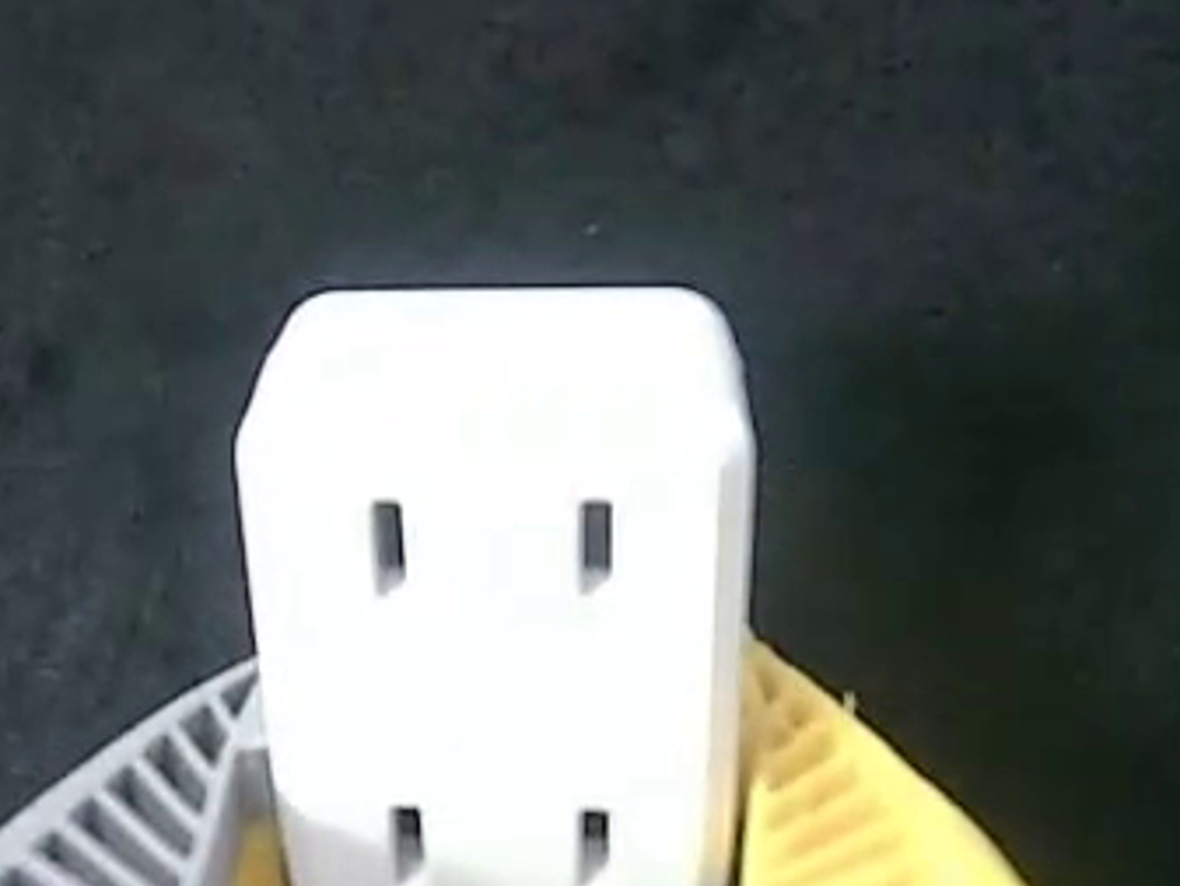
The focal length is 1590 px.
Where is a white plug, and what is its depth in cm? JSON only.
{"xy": [502, 478], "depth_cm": 9.3}
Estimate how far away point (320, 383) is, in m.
0.094
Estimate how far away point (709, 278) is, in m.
0.130
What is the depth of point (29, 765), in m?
0.145
